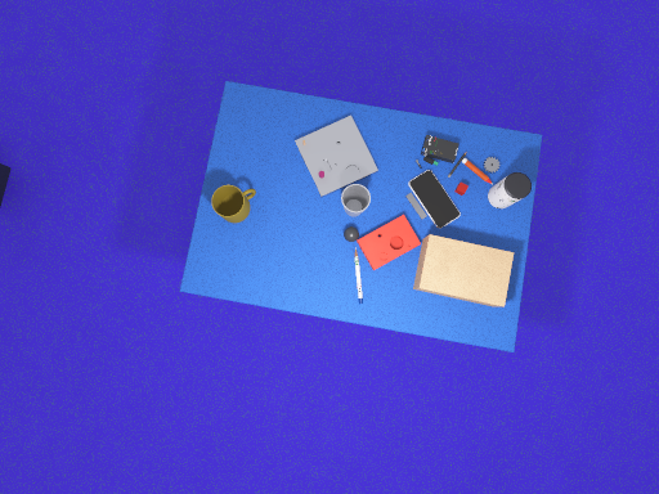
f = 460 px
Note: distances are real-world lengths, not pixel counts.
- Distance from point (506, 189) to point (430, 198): 19.2cm
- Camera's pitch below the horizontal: 83°
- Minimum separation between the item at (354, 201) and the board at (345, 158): 3.3cm
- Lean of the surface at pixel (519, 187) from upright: 90°
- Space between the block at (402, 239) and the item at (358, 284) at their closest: 1.0cm
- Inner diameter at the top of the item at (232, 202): 7.6cm
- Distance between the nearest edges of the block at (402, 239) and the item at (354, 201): 5.5cm
